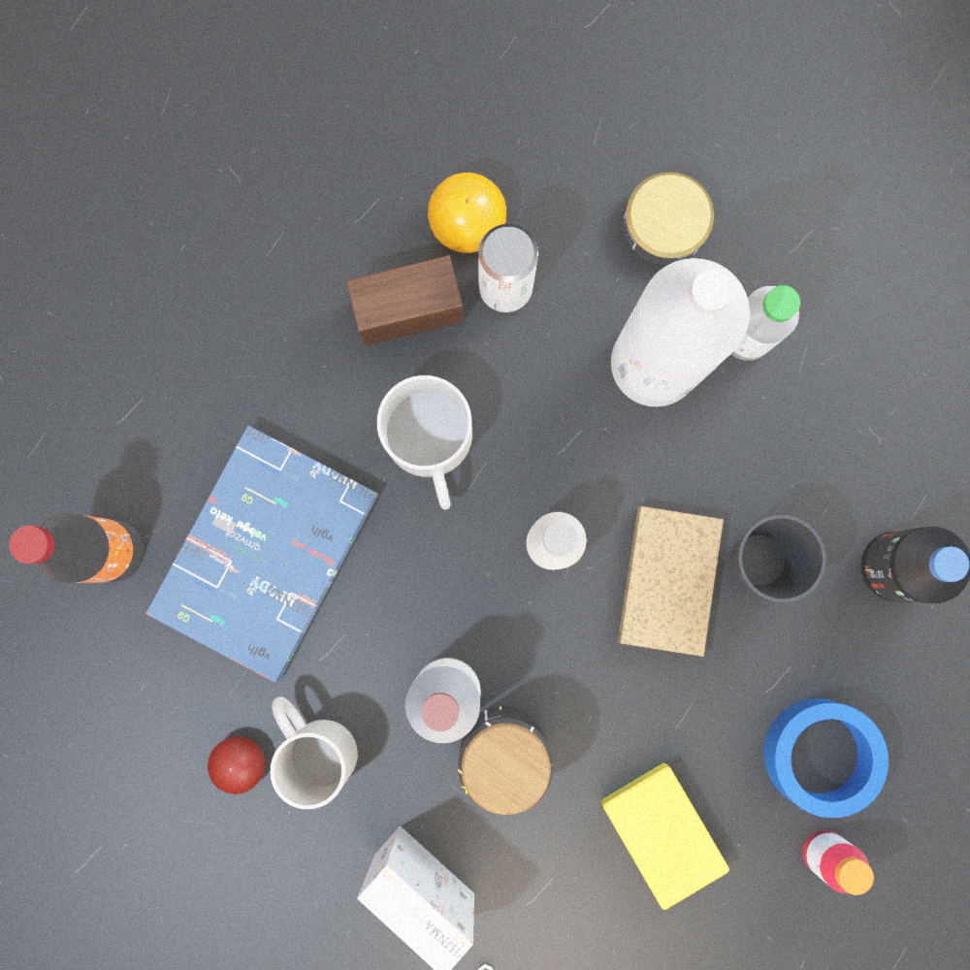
Query: What's the camera's distance to the box seen at 420,900? In centimeters, please.
Result: Maybe 104.1 cm.
Query: If I'm looking through this camera, how far away is the bottle seen at 679,332? In centimeters, please.
Result: Looks like 98.4 cm.
Query: camera to the spot at pixel 110,957 distance pls
In centimeters, please.
Result: 120.3 cm, roughly.
Query: Looking at this photo, what's the depth of the spot at pixel 412,406? In centimeters, please.
Result: Somewhere near 123.9 cm.
Query: Tell me how far into the scene the spot at pixel 876,223 sits, measured from the camera. In centimeters, please.
Result: The camera is 125.8 cm from the spot at pixel 876,223.
